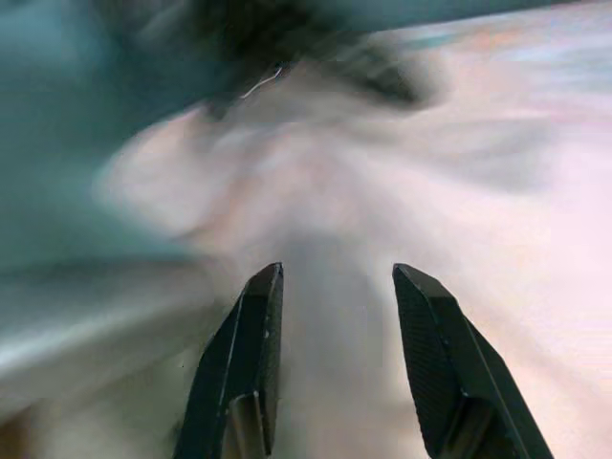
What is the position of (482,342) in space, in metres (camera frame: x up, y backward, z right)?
(-0.023, -0.078, 0.035)

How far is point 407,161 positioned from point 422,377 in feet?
0.508

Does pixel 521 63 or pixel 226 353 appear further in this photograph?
pixel 521 63

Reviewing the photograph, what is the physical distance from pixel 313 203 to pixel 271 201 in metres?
0.026

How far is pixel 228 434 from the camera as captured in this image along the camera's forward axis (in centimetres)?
6.4

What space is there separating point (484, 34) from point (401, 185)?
0.684 feet

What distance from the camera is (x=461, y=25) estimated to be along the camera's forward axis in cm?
34.2

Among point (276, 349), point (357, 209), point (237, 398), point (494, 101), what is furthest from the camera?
point (494, 101)

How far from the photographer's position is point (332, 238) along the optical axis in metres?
0.199

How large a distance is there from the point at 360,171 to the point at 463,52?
16.2 cm

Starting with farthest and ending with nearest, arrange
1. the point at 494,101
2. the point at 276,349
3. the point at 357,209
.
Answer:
the point at 494,101, the point at 357,209, the point at 276,349

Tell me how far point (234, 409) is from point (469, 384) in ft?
0.135

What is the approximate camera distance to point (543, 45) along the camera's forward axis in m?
0.308

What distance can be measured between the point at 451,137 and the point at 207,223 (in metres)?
0.155

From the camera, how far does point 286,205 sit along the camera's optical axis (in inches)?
8.73

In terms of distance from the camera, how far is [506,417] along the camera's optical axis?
6.5cm

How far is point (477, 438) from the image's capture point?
0.070 m

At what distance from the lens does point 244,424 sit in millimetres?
70

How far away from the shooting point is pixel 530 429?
6.4cm

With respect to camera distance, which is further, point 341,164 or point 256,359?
point 341,164

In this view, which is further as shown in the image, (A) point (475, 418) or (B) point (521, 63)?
(B) point (521, 63)

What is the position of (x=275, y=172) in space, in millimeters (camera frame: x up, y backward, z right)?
(32, -234, -18)

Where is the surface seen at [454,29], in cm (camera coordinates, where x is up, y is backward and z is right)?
(17.1, -33.7, 12.8)
